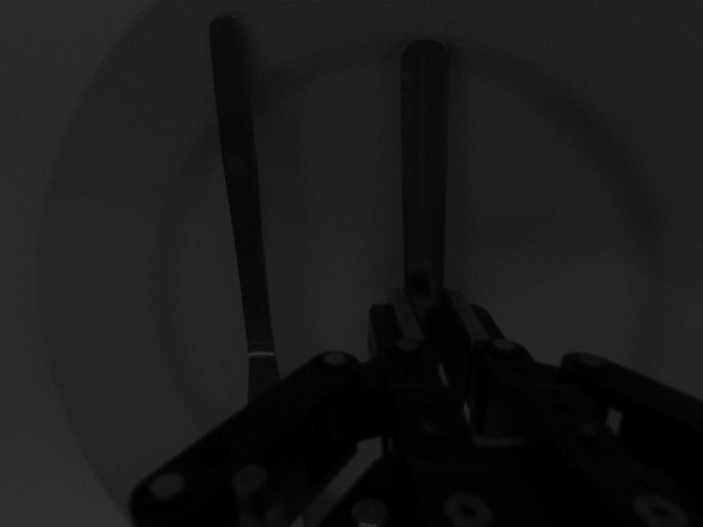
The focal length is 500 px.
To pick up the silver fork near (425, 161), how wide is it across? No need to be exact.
15 mm.
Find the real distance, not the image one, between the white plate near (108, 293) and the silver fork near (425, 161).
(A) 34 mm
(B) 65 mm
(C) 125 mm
C
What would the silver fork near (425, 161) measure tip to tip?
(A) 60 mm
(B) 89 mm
B
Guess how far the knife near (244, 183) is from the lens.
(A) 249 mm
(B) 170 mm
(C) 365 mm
B
